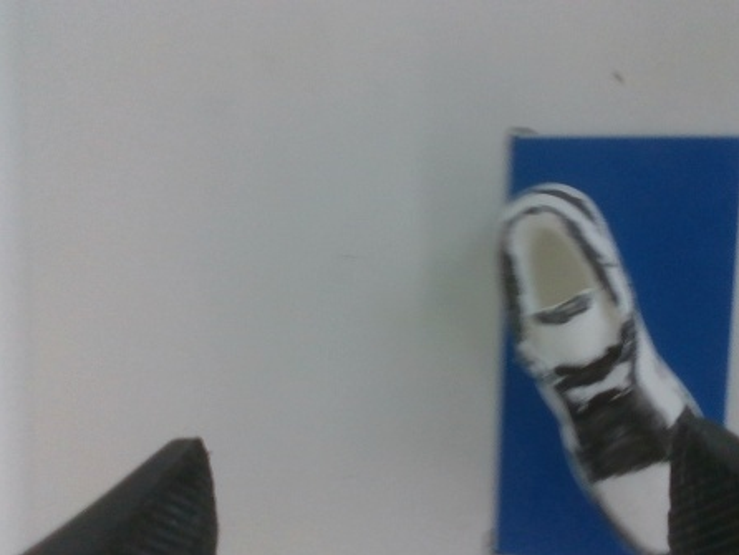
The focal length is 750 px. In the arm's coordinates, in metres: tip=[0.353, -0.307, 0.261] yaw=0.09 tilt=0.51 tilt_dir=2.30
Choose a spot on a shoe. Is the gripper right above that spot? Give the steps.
Shoe: pixel (589, 355)
Spot straight below the gripper: (583, 390)
Gap right in the image ≈ 0.003 m
Gap up in the image ≈ 0.014 m
Image right, in the arm's axes = (cos(yaw), sin(yaw)) = (cos(0.09), sin(0.09)) = (0.996, 0.090)
Image up, in the arm's axes = (-sin(yaw), cos(yaw)) = (-0.090, 0.996)
Move = gap right * image right + gap up * image up = 0.003 * (0.996, 0.090) + 0.014 * (-0.090, 0.996) = (0.002, 0.014) m
Target = tip + move = (0.353, -0.307) + (0.002, 0.014) = (0.355, -0.293) m
Distance to move = sqrt(0.002^2 + 0.014^2) = 0.014 m
Lined up (within 0.02 m)? 0.014 < 0.02, so yes
